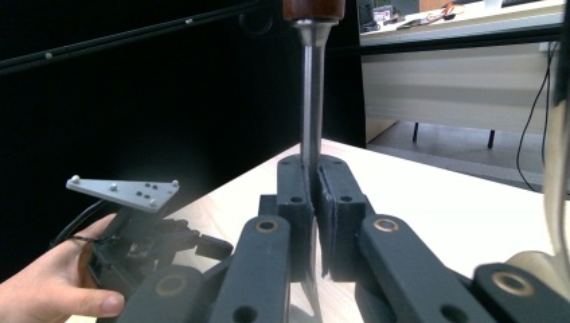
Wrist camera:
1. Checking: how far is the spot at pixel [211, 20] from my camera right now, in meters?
1.311 meters
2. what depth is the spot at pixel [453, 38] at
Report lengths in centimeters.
96.0 centimeters
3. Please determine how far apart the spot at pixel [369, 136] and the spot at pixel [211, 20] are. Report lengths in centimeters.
127.3 centimeters
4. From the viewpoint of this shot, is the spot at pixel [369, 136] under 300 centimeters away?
yes
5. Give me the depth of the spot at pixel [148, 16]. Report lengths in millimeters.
1161 millimeters
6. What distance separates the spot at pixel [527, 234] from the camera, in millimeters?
337 millimeters
